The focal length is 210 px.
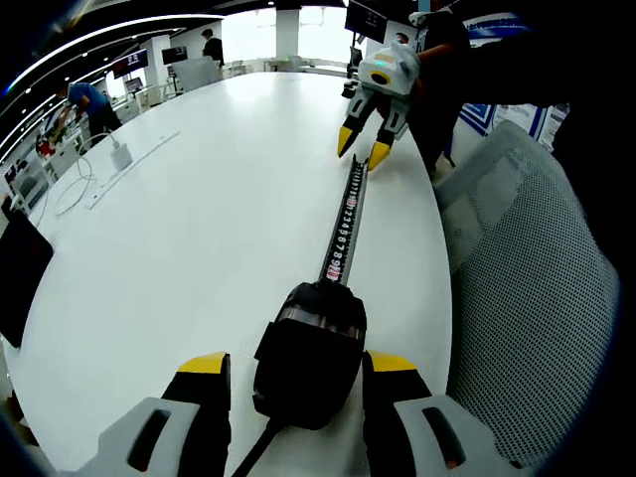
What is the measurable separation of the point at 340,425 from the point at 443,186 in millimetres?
384

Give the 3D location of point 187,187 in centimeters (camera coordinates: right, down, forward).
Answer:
(-18.5, -9.9, 27.5)

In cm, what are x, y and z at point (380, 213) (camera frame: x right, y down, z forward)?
(9.3, -4.9, 25.6)

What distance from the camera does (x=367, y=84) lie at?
23.5 centimetres

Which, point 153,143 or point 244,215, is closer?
point 244,215

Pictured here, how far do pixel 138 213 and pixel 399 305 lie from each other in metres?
0.369

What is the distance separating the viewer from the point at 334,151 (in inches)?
13.61

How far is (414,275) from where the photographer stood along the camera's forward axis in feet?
0.668

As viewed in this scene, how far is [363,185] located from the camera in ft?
0.936

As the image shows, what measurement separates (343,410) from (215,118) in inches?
26.83

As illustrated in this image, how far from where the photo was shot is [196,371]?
0.254 feet

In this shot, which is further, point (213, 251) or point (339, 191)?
point (339, 191)

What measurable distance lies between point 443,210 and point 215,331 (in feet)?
1.241

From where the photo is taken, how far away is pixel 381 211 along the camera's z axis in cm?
25.8

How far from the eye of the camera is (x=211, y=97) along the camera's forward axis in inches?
27.28

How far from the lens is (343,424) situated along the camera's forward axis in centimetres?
12.0

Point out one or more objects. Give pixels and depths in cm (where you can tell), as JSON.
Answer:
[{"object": "grey mesh chair", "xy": [537, 299]}, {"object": "case", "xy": [310, 348], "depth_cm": 7.7}]
